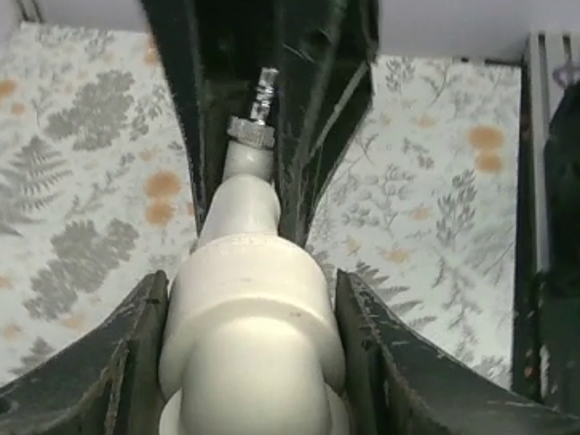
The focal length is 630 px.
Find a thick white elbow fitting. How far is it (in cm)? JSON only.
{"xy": [254, 423], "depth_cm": 9.7}
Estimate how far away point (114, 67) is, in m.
0.830
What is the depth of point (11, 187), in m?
0.692
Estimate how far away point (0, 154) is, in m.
0.732
